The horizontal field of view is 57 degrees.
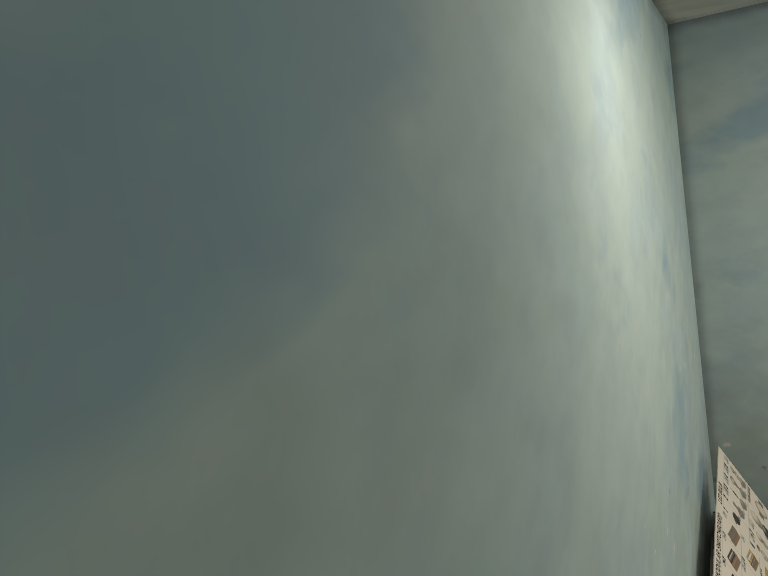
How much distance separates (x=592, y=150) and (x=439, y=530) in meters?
0.742

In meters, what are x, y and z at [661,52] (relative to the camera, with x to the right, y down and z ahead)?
(0.911, -0.773, 2.324)

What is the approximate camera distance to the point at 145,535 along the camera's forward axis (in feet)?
0.770

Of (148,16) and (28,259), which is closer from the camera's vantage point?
(28,259)

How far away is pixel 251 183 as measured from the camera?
0.988 ft

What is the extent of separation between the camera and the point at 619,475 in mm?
1024

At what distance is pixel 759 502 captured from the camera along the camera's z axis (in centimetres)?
251.3

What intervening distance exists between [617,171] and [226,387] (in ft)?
3.618

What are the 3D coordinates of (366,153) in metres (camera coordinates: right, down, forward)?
(-0.010, -0.076, 0.398)

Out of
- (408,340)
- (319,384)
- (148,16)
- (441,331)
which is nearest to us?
(148,16)

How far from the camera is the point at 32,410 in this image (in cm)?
20.2

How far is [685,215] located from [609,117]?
1714 millimetres

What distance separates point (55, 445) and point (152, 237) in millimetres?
77

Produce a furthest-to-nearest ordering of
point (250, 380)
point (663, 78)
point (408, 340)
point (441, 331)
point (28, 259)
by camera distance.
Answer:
point (663, 78), point (441, 331), point (408, 340), point (250, 380), point (28, 259)

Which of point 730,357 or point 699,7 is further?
point 730,357

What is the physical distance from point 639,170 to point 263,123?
1.373m

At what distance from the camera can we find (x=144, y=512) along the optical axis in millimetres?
235

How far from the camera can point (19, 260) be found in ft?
0.662

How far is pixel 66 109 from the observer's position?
220 millimetres

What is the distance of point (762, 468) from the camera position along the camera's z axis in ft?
9.350

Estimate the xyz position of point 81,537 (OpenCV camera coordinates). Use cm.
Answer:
(-9.1, 7.5, 21.3)

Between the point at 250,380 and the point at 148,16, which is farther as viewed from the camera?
the point at 250,380

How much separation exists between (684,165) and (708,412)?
1009 millimetres
